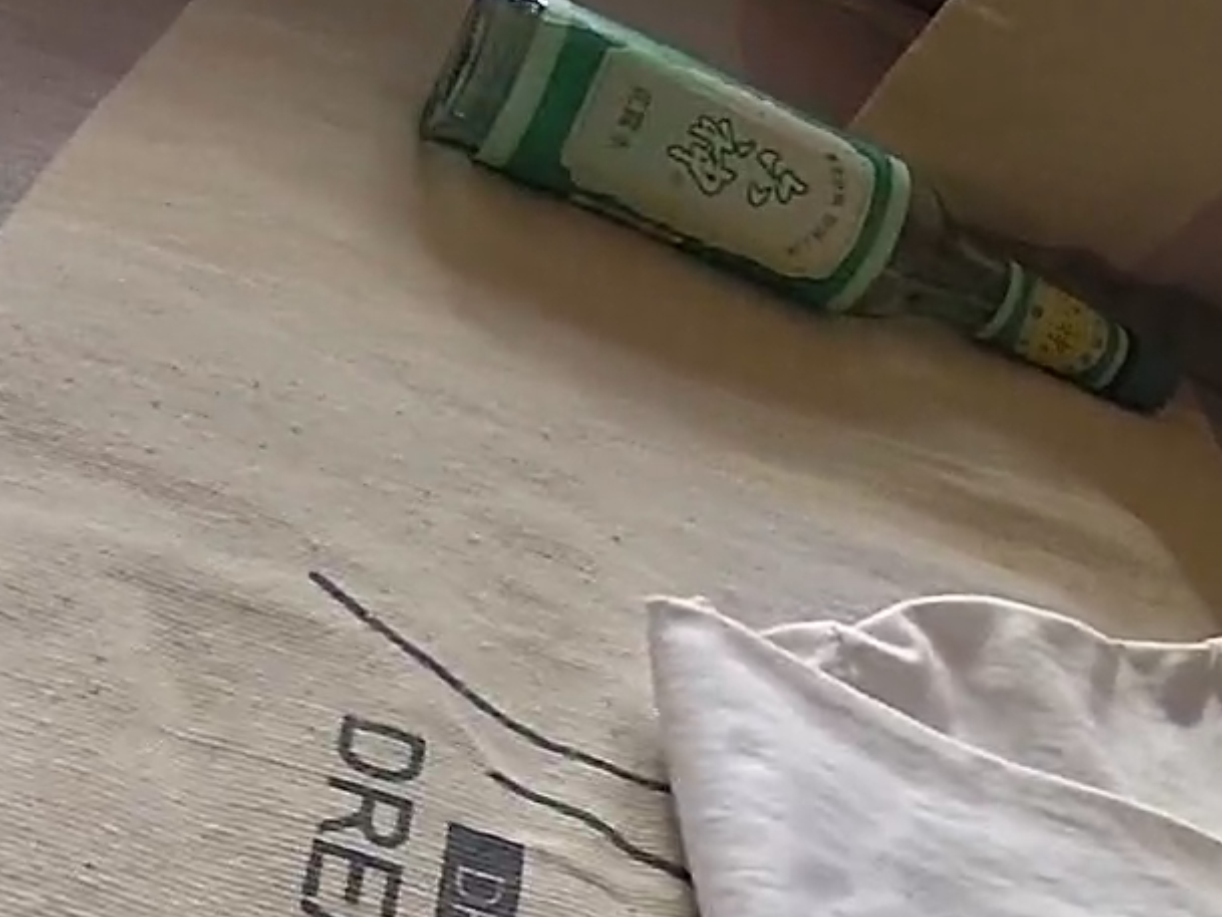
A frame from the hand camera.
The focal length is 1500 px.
Q1. need width of the white label
Measure in mm.
A1. 42 mm

